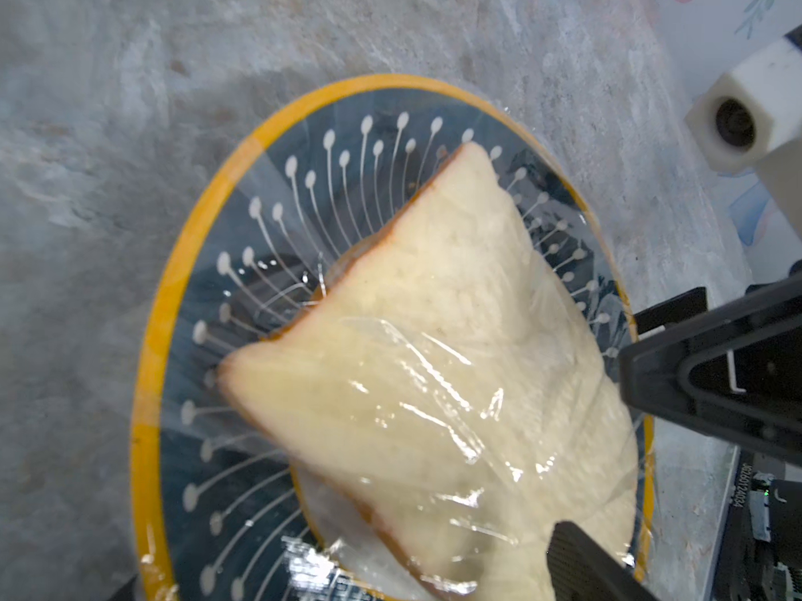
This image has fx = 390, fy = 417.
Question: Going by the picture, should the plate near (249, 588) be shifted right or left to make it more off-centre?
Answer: left

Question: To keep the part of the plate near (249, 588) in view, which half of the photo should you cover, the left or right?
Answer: right

